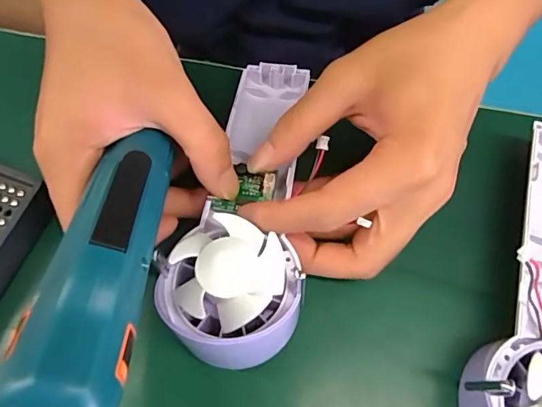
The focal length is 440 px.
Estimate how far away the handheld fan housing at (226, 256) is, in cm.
23.2
